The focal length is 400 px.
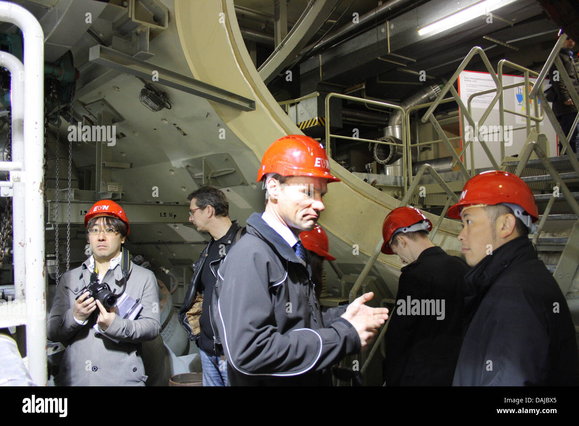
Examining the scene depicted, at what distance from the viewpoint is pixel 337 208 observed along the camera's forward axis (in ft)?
12.4

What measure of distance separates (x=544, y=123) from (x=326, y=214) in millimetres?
7184

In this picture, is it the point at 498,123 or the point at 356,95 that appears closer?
the point at 498,123

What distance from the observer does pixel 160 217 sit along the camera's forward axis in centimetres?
388

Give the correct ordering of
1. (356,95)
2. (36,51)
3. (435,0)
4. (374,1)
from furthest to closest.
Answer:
(356,95) > (374,1) > (435,0) > (36,51)

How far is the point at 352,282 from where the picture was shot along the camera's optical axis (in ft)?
14.1

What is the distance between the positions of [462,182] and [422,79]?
182 inches

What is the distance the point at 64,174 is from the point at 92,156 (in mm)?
375

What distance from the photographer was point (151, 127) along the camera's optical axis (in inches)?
143

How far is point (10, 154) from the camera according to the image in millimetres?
2766

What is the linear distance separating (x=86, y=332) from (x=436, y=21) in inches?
296

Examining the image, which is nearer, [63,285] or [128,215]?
[63,285]

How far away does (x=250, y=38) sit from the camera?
9273 millimetres

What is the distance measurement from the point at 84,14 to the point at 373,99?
907 cm

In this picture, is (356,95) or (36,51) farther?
(356,95)

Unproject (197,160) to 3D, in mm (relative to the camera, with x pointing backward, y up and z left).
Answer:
(-3762, 502, 871)

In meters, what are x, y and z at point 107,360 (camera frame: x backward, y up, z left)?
(-2.07, -0.77, 0.95)

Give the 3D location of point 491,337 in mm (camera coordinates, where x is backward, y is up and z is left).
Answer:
(-1370, -430, -701)

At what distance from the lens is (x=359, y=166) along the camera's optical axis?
38.2 feet

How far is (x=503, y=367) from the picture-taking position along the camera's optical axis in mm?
1296

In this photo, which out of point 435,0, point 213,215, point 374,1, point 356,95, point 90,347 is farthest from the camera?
point 356,95

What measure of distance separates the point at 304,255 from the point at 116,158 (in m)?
3.39

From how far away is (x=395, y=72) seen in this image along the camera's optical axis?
31.3 ft
